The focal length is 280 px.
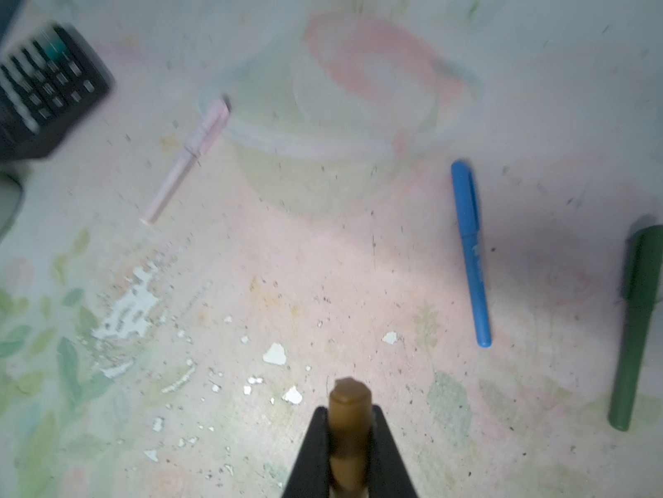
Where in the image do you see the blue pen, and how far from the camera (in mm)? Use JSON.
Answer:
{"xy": [471, 254], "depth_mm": 214}

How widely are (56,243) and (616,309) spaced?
52.0 cm

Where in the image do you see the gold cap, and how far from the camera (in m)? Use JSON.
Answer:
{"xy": [349, 401], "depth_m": 0.077}

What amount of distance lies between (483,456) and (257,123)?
0.330 metres

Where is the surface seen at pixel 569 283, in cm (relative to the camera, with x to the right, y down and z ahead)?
(18.2, 2.5, 20.4)

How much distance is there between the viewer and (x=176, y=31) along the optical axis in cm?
32.4

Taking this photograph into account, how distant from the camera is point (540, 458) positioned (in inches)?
7.45

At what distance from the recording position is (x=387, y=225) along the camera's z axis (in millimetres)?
240

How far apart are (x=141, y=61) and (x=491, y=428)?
0.475 m

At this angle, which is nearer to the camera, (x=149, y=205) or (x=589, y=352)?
(x=589, y=352)

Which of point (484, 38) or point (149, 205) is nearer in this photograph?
point (484, 38)

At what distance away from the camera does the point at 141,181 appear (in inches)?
11.91

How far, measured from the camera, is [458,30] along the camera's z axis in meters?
0.254

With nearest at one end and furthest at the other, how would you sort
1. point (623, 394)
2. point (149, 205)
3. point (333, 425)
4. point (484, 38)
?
point (333, 425) → point (623, 394) → point (484, 38) → point (149, 205)

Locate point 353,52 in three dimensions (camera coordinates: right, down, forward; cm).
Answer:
(2.2, -17.4, 27.3)

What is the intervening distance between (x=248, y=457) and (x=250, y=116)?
292 millimetres

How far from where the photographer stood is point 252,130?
0.929 feet

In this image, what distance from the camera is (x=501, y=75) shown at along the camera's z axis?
9.44 inches

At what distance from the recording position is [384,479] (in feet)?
0.197
